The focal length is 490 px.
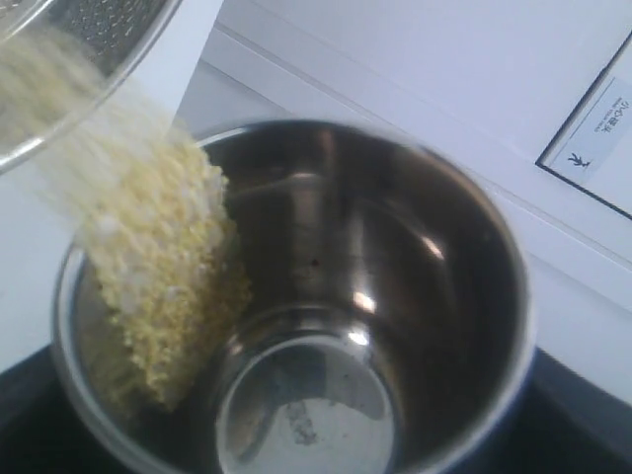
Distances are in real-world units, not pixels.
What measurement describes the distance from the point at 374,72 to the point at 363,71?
18 millimetres

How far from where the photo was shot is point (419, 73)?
0.77 metres

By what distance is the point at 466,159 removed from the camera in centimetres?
80.5

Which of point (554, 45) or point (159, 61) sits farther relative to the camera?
point (554, 45)

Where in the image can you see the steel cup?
(326,296)

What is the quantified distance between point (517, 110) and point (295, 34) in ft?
1.22

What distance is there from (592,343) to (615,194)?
0.29 meters

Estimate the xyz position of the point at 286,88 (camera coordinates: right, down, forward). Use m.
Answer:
(-0.048, -0.224, 0.843)

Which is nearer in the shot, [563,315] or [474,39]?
[474,39]

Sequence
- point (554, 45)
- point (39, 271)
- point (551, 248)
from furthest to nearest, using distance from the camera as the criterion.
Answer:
1. point (551, 248)
2. point (554, 45)
3. point (39, 271)

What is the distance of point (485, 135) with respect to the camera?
779 millimetres

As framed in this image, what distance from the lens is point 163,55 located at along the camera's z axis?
1.212ft

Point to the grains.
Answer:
(162, 286)

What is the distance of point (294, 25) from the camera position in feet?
2.62

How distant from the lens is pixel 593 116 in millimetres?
728

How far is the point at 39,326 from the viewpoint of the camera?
0.40 metres

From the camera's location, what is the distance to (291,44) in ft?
2.67

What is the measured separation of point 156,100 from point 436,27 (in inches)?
19.92

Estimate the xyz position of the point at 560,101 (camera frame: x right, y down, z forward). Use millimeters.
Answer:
(365, -173, 729)
